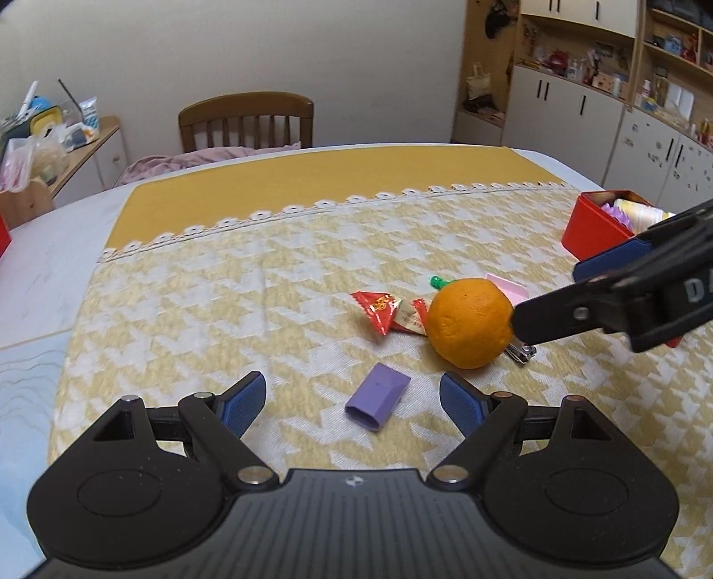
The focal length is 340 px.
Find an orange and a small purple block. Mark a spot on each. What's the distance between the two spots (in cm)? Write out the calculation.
Orange: at (469, 328), depth: about 17.0 cm
Small purple block: at (374, 399), depth: about 16.5 cm
Difference in the image plane: about 6.1 cm
Depth difference = 17.0 - 16.5 = 0.5 cm
Total distance = sqrt(difference in the image plane^2 + depth difference^2) = sqrt(6.1^2 + 0.5^2) = 6.1 cm
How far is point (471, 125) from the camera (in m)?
2.626
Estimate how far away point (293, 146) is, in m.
0.799
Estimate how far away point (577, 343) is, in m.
0.214
